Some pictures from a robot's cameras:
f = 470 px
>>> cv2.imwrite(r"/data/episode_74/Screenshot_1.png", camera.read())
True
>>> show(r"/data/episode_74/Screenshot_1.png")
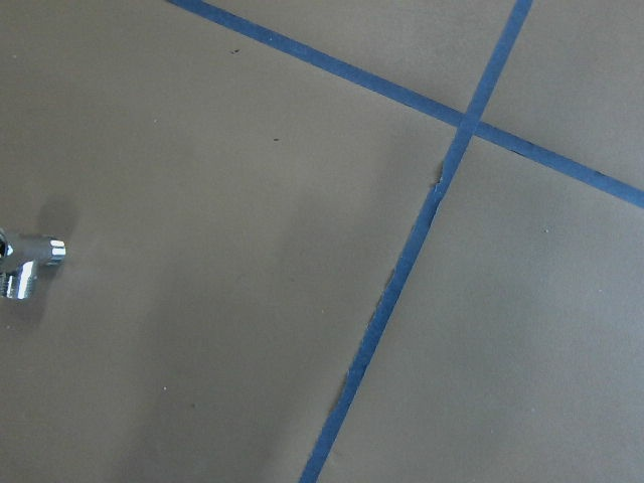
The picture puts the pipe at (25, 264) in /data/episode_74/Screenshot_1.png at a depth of two hundred sixty-eight millimetres.
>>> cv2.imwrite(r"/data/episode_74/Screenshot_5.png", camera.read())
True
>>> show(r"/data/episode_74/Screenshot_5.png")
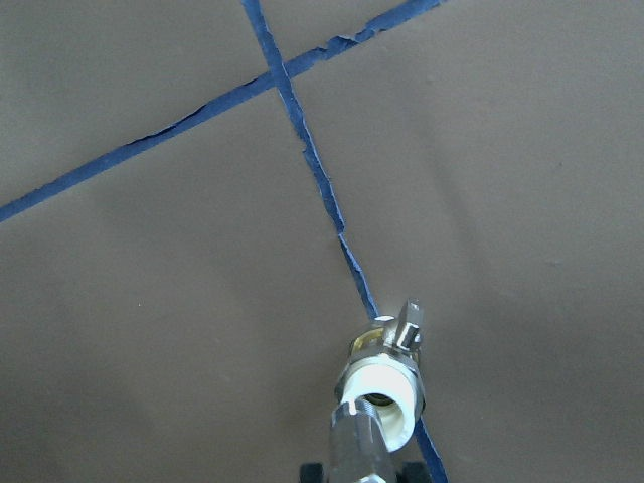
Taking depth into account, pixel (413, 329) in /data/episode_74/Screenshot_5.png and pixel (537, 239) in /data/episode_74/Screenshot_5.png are one hundred six millimetres apart.
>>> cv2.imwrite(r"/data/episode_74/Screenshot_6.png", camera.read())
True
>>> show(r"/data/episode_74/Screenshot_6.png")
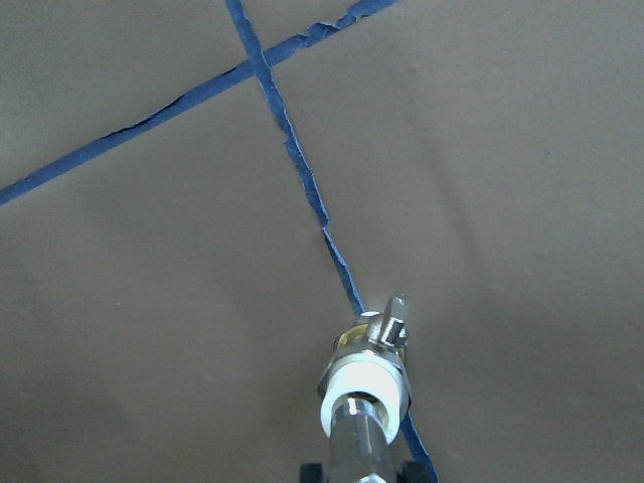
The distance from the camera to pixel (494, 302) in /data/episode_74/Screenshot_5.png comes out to two hundred seventy-seven millimetres.
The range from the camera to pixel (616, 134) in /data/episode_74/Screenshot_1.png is two hundred ninety-seven millimetres.
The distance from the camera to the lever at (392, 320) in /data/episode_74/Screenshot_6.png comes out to two hundred thirteen millimetres.
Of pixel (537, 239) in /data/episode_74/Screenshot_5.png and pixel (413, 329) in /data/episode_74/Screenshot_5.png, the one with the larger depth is pixel (537, 239) in /data/episode_74/Screenshot_5.png.
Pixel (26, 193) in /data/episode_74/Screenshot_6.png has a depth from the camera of three hundred twenty-one millimetres.
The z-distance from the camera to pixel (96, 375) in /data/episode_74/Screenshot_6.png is three hundred thirty-one millimetres.
